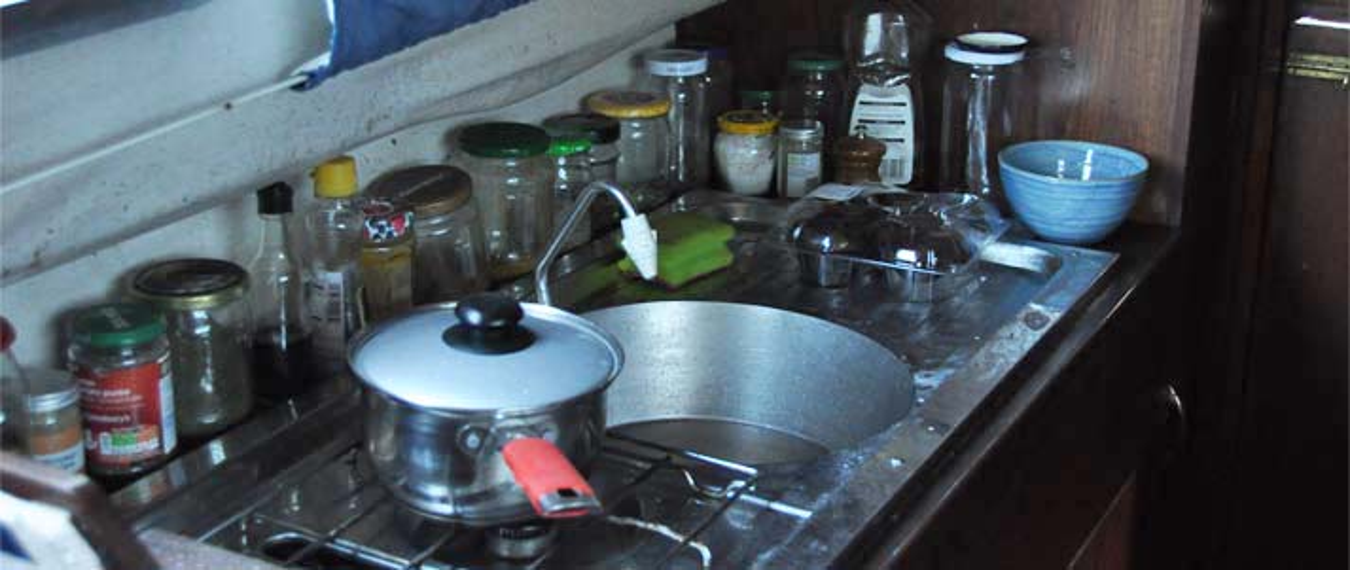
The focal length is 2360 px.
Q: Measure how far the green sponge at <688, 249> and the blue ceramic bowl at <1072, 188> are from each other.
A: ~0.35 m
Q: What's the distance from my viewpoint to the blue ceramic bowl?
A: ~2.14 m
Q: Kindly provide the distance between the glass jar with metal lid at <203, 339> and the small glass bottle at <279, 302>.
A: ~0.11 m
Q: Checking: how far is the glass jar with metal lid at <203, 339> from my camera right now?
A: ~1.75 m
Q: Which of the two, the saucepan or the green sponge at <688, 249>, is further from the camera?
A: The green sponge
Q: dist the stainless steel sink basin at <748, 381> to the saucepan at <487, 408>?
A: ~0.60 m
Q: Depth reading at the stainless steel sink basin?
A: ~2.10 m
